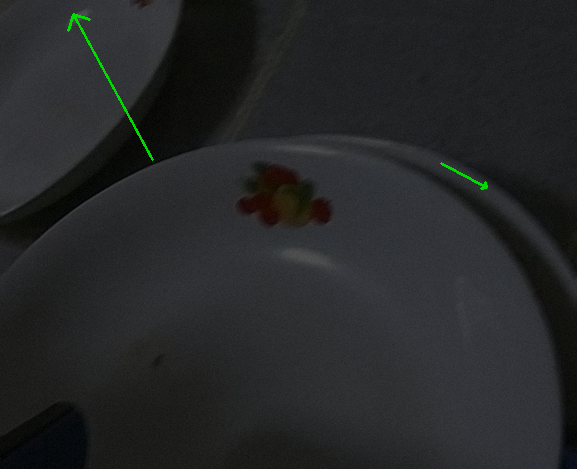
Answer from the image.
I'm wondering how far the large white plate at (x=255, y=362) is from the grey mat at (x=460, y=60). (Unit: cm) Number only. 14.4
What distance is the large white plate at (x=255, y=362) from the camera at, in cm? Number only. 17.8
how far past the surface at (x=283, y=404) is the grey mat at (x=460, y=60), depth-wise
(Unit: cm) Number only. 7.6
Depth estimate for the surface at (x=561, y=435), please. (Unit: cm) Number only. 10.6
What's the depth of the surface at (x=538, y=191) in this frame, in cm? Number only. 20.4
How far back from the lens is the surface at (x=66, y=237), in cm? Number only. 19.2
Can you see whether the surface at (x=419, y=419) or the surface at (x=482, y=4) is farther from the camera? surface at (x=482, y=4)
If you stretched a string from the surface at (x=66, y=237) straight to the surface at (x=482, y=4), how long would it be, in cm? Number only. 18.7
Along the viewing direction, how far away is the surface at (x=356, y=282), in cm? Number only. 17.1
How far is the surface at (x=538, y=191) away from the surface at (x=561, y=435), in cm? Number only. 11.4
